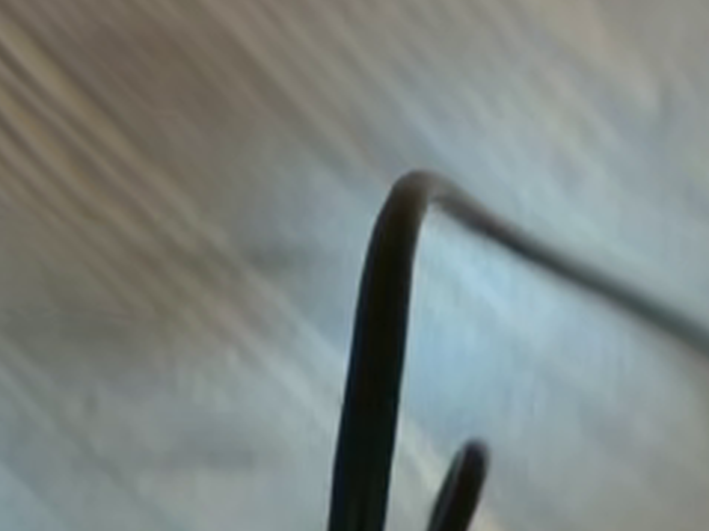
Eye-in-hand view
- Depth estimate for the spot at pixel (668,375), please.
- 30.3 cm
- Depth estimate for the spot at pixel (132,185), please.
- 27.7 cm
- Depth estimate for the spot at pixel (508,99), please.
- 28.7 cm
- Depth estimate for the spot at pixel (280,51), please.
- 27.8 cm
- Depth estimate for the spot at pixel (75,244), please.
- 27.7 cm
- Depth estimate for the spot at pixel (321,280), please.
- 28.7 cm
